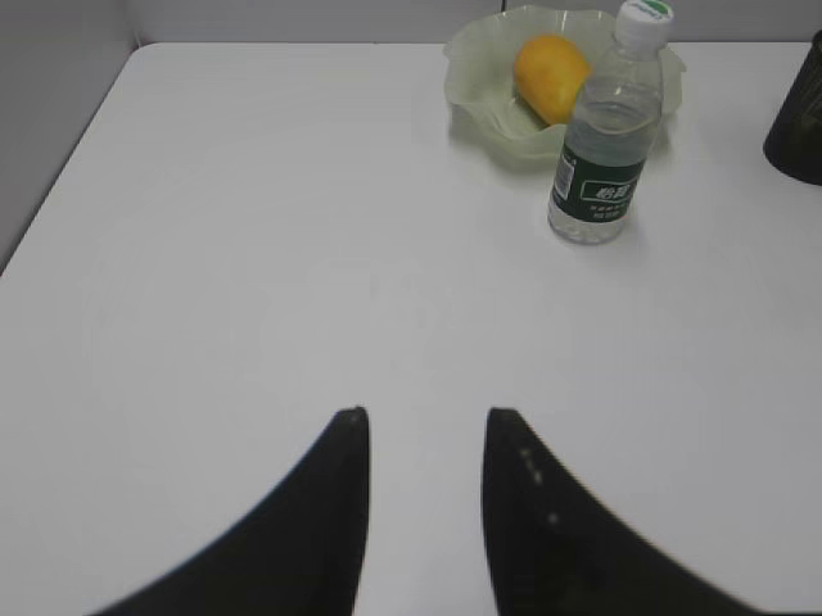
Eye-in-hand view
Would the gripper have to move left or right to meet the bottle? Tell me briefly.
In the photo, the bottle is found to the right of the gripper.
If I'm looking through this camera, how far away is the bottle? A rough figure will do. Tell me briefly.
From the lens, the bottle is about 398 millimetres away.
